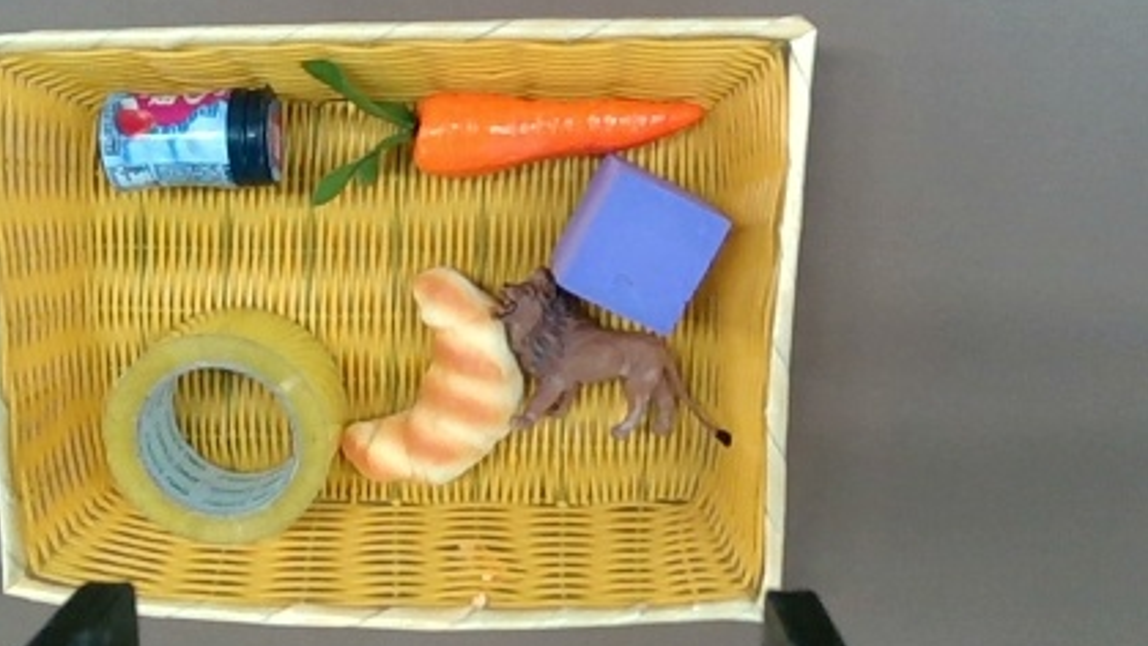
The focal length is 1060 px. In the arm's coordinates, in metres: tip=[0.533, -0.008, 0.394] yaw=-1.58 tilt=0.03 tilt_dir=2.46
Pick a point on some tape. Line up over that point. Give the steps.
Tape: pixel (226, 425)
Where the gripper would land: (517, 237)
Error right in the picture ≈ -0.159 m
Error up in the picture ≈ -0.101 m
Picture right, in the arm's axes = (cos(yaw), sin(yaw)) = (cos(-1.58), sin(-1.58)) = (-0.009, -1.000)
Picture up, in the arm's axes = (-sin(yaw), cos(yaw)) = (1.000, -0.009)
Move = error right · picture right + error up · picture up = -0.159 · (-0.009, -1.000) + (-0.101) · (1.000, -0.009) = (-0.100, 0.160) m
Goal = tip + move = (0.533, -0.008) + (-0.100, 0.160) = (0.433, 0.152) m
Length of the move = √((-0.100)² + 0.160²) = 0.189 m
Lined up to begin with (within 0.02 m)? 0.189 ≥ 0.02, so no
